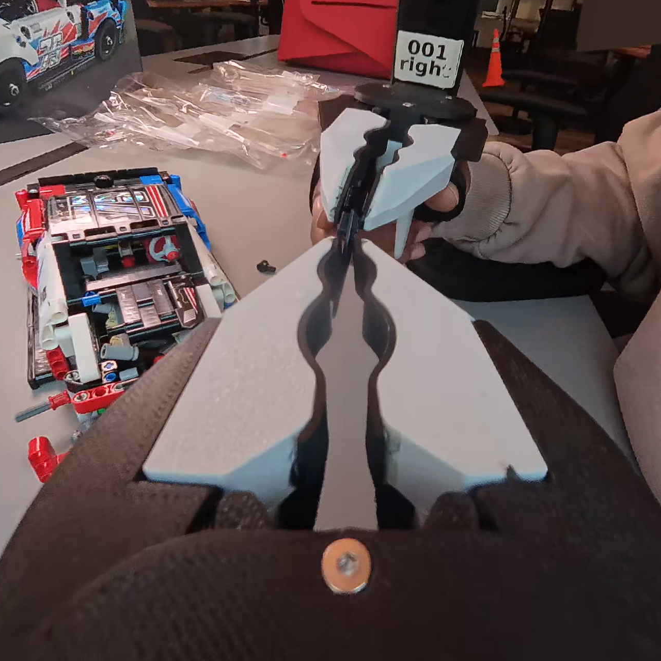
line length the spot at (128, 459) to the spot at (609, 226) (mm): 388
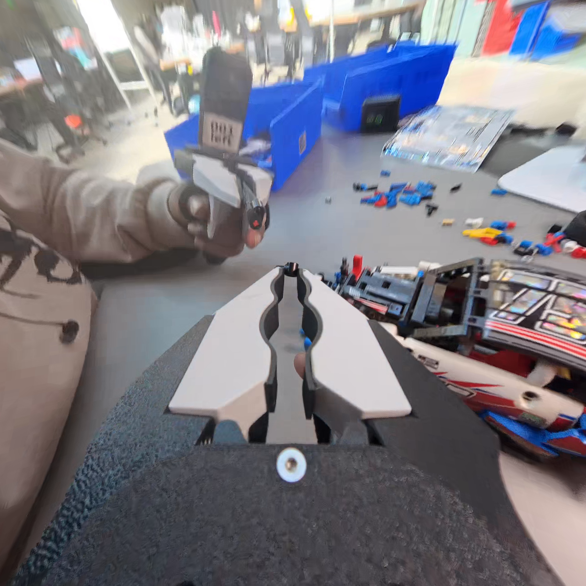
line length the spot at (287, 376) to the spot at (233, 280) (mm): 143
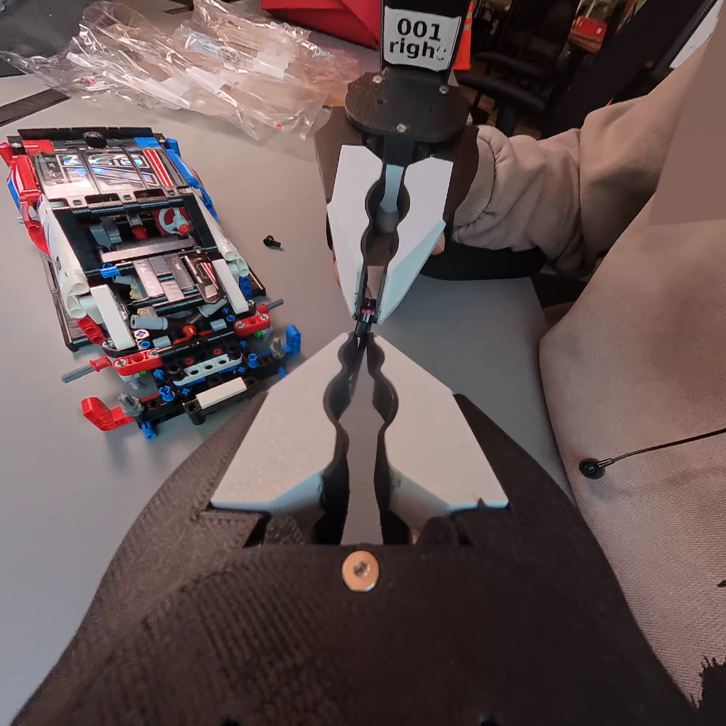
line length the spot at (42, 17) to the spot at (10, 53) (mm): 78
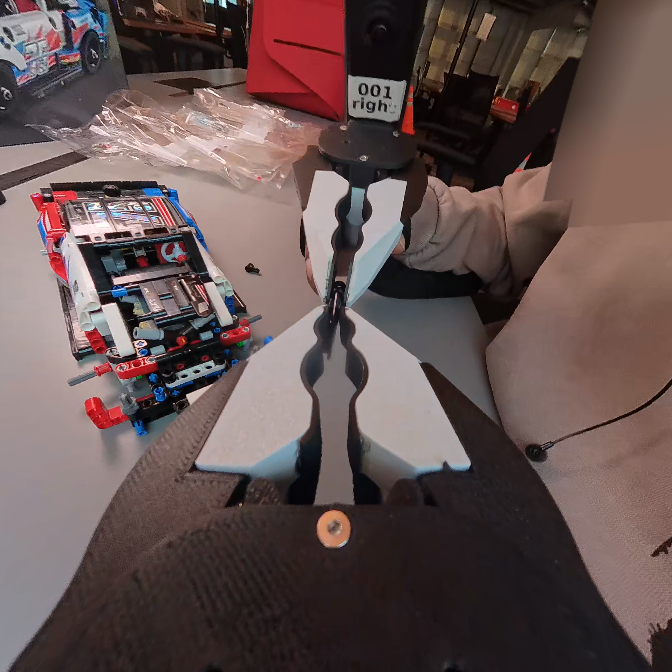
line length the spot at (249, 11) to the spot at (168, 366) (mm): 2975
